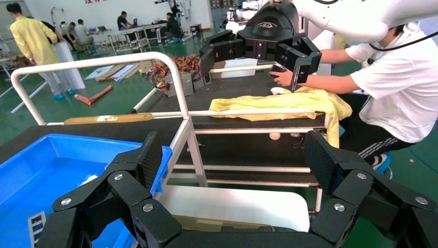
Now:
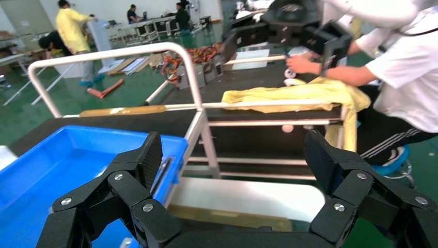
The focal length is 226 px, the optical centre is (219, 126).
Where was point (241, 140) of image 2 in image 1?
[229, 147]
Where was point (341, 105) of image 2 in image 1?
[324, 113]
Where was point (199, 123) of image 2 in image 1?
[185, 131]
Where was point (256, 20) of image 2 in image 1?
[234, 35]
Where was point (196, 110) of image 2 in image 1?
[182, 118]
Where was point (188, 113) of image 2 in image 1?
[174, 121]
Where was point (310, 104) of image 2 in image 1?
[295, 112]
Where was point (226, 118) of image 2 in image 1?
[213, 126]
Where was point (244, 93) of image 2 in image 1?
[231, 101]
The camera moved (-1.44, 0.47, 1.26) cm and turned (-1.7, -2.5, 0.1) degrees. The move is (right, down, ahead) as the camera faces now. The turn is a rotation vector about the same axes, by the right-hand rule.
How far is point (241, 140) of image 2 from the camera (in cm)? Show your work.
In image 1: (229, 147)
Lens distortion: small
With the camera's turn undone = (229, 147) rotated by (1.7, 2.5, -0.1) degrees = (239, 140)
Disparity in x = 239 - 241 = -2 px, too small to triangulate
Depth by eye ≈ 153.6 cm
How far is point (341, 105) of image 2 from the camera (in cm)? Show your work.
In image 1: (324, 113)
Lens distortion: small
With the camera's turn undone = (324, 113) rotated by (1.7, 2.5, -0.1) degrees = (336, 106)
Disparity in x = 336 - 341 = -5 px, too small to triangulate
Depth by eye ≈ 105.1 cm
